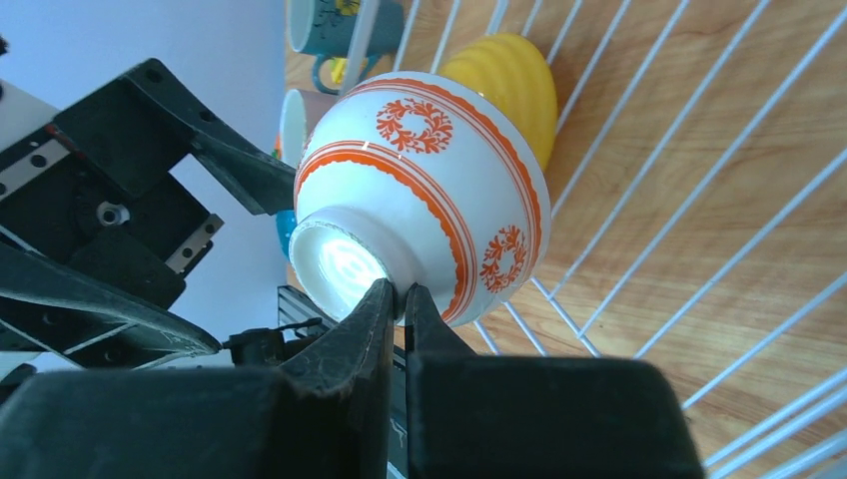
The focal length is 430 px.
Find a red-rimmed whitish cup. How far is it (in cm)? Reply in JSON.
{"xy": [422, 209], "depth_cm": 13.9}
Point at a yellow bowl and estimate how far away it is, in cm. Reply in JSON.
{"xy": [498, 67], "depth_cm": 25.8}
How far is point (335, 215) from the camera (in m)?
0.141
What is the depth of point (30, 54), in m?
0.656
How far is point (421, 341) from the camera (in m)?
0.090
